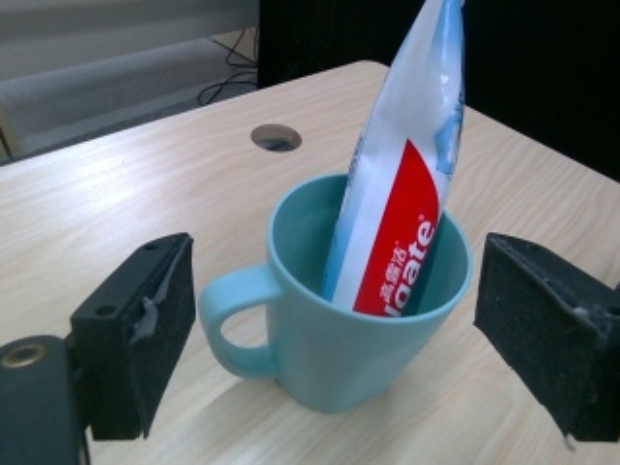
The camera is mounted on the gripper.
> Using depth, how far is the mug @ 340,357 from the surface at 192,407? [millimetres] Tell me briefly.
Looks like 92 millimeters.
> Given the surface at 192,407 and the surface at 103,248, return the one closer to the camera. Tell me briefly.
the surface at 192,407
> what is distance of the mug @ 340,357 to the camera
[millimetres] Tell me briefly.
171 millimeters.
